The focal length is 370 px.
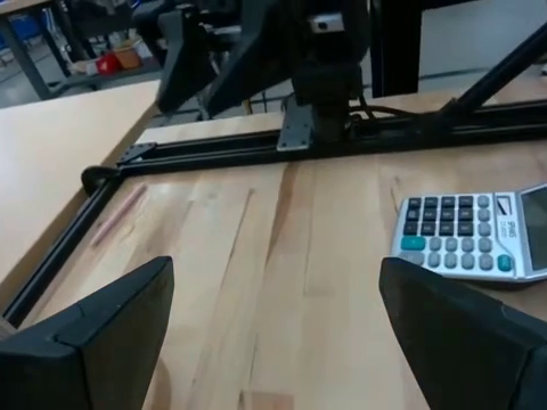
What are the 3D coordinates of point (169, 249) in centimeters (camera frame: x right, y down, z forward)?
(-13.0, 5.6, 45.2)

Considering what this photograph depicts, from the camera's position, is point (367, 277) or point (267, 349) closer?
point (267, 349)

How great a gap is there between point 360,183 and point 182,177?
27.5 cm

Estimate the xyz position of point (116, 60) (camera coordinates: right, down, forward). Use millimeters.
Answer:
(-1011, -930, 2308)

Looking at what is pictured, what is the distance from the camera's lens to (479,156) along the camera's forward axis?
0.479 metres

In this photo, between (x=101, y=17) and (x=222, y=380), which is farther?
(x=101, y=17)

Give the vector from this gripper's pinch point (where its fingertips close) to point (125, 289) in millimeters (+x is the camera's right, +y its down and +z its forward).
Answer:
(-33, -2, -33)

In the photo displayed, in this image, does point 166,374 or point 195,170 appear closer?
point 166,374

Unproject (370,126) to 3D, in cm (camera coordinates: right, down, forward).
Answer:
(13.7, -11.1, 53.8)

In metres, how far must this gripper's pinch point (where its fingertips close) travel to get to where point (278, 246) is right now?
0.313

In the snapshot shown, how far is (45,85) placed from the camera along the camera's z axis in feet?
7.497

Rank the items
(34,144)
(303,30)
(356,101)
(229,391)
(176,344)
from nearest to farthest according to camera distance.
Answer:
(303,30) < (229,391) < (176,344) < (356,101) < (34,144)

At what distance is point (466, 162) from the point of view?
476 millimetres

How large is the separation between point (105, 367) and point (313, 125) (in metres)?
0.517

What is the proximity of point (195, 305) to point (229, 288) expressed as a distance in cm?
3.9

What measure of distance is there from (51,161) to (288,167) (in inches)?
20.91

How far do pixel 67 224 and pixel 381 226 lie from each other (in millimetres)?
480

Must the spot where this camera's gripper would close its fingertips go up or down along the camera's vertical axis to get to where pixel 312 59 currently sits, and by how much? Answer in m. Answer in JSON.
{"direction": "up", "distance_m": 0.128}

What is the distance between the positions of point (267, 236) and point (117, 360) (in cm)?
37.3

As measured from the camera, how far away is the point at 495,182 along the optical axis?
0.438m

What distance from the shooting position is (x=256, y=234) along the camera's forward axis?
0.444m

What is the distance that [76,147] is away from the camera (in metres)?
0.771

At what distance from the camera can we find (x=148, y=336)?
83 mm

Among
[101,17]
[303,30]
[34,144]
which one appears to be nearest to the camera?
[303,30]

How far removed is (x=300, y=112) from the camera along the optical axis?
0.612 m

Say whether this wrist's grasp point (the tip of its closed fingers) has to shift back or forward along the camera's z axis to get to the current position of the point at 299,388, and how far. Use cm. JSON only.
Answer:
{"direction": "forward", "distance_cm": 18.3}

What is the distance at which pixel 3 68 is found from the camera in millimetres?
4295
